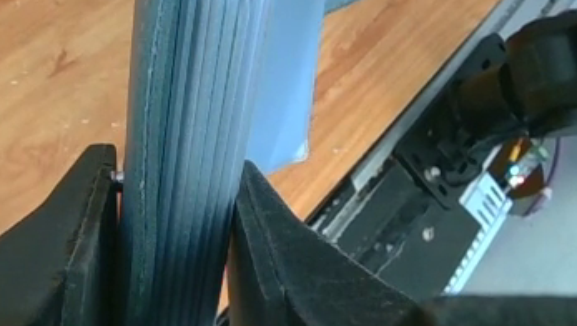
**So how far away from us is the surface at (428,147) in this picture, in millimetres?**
643

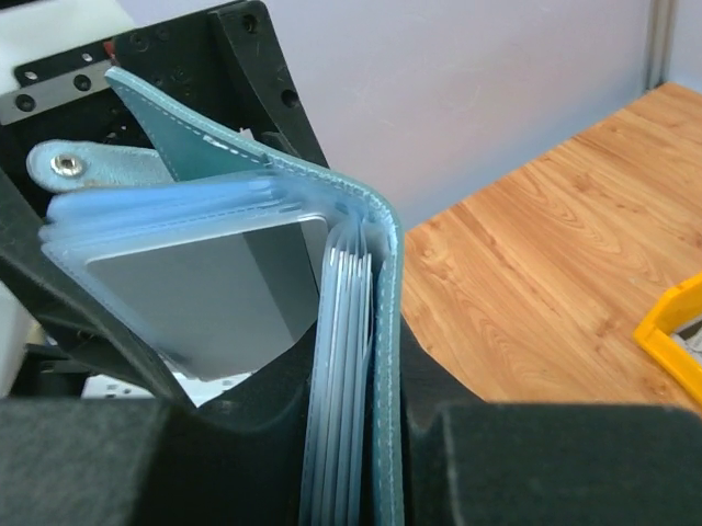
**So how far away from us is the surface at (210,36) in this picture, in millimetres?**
193

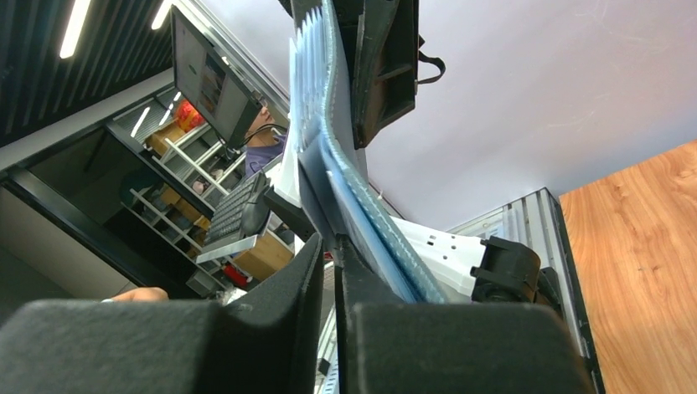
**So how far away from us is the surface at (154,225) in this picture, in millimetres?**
4349

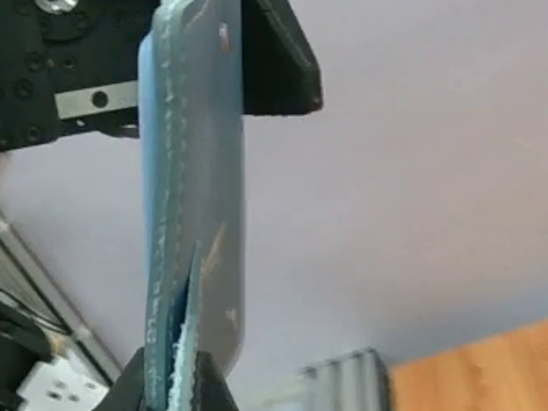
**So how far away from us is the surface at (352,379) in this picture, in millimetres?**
784

